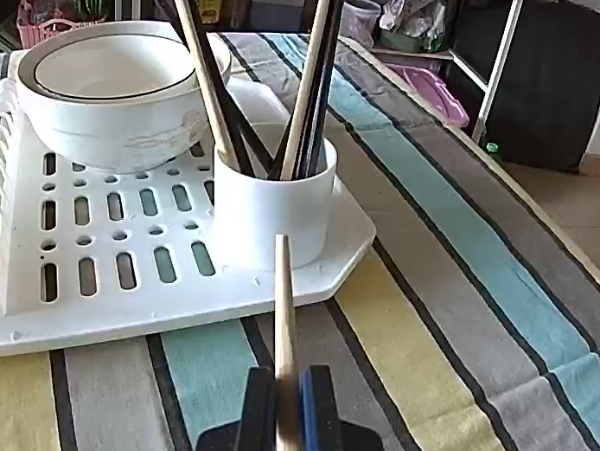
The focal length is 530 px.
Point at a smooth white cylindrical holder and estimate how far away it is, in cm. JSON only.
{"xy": [252, 209], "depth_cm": 27.9}
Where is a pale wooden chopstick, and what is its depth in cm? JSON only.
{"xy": [194, 46], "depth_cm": 28.0}
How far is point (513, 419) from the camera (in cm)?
25.7
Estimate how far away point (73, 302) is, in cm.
26.9
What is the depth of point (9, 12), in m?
1.177
